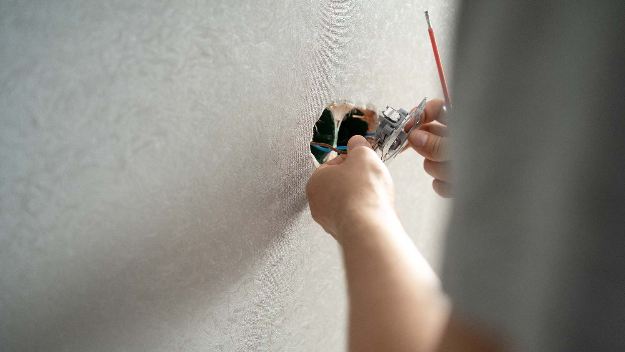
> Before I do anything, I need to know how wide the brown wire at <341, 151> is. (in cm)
My estimate is 0.3 cm.
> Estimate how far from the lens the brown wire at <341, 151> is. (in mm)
I'd estimate 512 mm.
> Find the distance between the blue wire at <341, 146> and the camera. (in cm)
The blue wire at <341, 146> sits about 56.7 cm away.
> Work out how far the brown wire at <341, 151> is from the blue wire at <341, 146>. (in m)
Just about 0.056 m.
